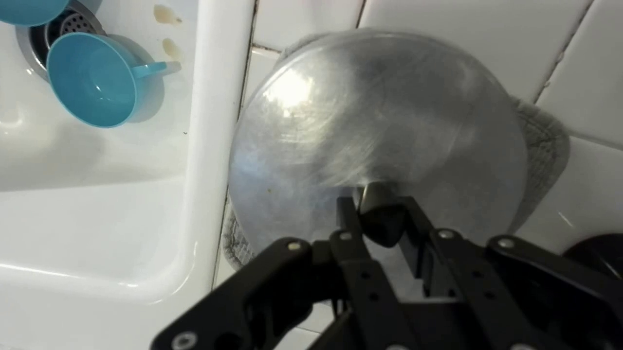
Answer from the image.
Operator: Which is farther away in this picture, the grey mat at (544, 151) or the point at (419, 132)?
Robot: The grey mat at (544, 151) is the farther one.
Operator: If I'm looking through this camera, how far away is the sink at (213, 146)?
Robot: The camera is 23.4 centimetres from the sink at (213, 146).
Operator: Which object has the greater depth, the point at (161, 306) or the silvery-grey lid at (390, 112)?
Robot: It's the point at (161, 306).
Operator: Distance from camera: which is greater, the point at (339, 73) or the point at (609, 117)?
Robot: The point at (609, 117) lies farther out.
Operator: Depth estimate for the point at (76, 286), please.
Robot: It's about 31.4 centimetres away.
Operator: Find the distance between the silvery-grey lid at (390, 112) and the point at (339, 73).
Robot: That's roughly 2.9 centimetres.
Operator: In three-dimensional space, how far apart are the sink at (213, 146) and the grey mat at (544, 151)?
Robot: Somewhere around 20.0 centimetres.
